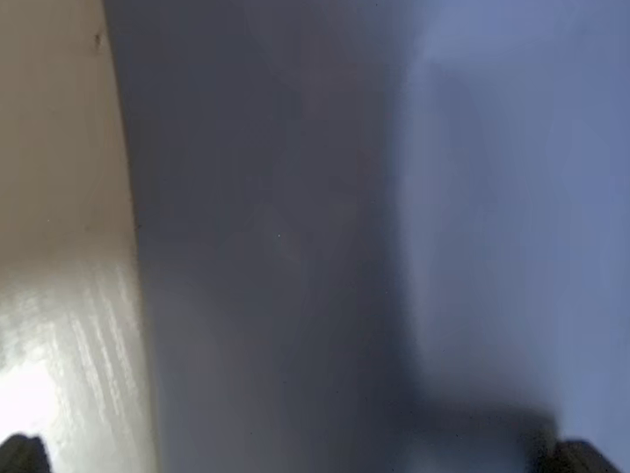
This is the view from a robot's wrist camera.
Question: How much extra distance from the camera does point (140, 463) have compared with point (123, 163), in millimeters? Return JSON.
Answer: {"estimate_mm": 23}

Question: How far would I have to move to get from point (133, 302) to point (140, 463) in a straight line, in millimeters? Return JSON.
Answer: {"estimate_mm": 36}

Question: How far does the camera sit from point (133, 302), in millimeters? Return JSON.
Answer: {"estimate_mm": 129}

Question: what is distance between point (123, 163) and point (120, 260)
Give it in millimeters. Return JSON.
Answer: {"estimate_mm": 20}

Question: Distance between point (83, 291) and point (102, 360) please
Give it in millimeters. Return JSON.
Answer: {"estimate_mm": 16}

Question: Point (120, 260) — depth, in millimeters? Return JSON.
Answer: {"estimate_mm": 125}

